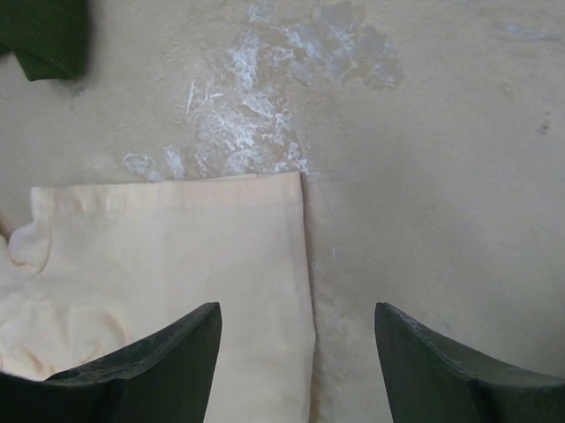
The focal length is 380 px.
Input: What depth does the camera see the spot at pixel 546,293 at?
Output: That's 7.6 inches.
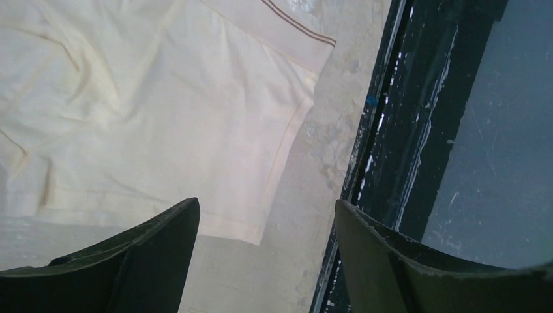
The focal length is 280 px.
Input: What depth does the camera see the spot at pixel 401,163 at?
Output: That's 12.5 inches.
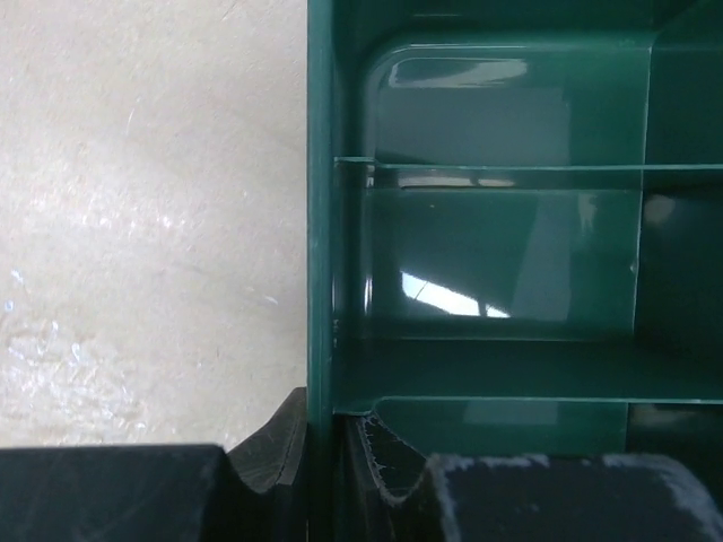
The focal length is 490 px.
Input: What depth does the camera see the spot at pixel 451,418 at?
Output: That's 7.6 inches.
